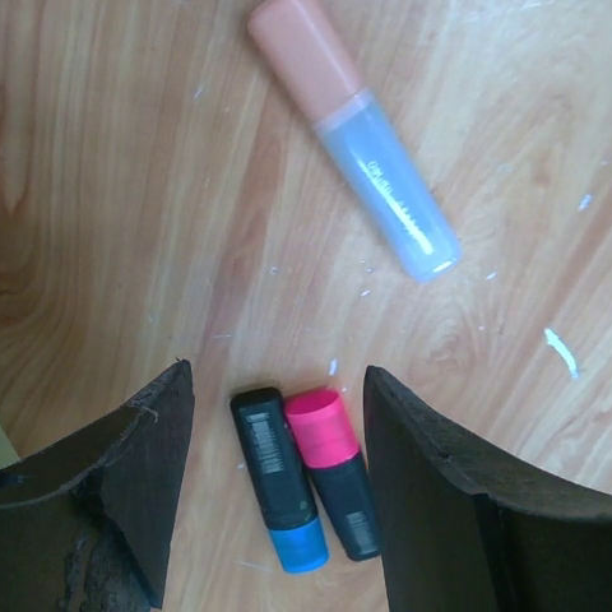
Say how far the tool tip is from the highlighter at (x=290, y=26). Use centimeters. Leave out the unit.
11.2
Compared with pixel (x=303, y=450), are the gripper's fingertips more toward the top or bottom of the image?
top
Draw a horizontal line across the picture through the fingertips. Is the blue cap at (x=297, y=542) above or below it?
below
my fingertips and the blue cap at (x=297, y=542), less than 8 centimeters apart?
nope
